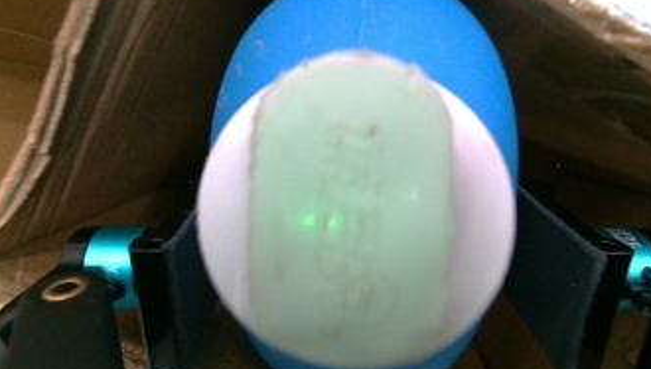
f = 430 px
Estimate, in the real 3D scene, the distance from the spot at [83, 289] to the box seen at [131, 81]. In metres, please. About 0.052 metres
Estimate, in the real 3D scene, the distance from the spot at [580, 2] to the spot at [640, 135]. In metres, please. About 0.046 metres
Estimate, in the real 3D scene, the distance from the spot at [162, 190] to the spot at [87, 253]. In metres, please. About 0.083 metres
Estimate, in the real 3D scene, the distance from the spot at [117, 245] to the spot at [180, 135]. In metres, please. About 0.075 metres
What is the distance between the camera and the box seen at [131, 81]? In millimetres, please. About 96 millimetres
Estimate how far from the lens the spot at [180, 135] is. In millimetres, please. About 143 millimetres
